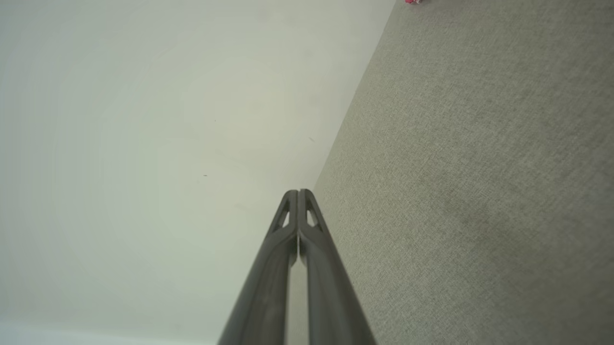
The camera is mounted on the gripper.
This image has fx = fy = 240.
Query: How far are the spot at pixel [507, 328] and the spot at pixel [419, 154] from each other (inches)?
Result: Close to 5.6 inches.
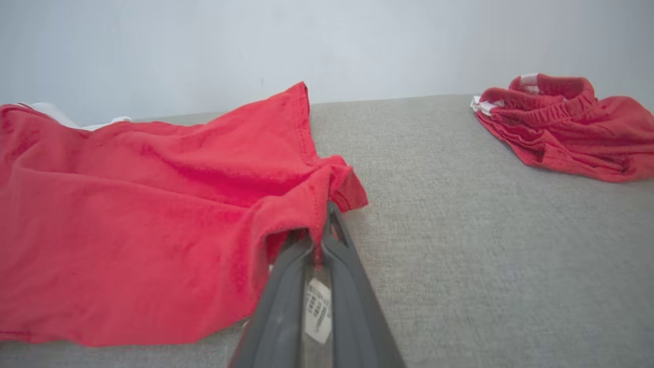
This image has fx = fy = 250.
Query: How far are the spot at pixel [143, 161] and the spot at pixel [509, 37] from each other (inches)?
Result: Close to 26.1 inches.
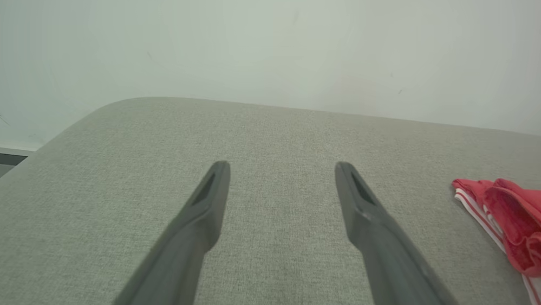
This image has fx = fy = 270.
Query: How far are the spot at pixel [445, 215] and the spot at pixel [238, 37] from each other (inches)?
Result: Close to 20.4 inches.
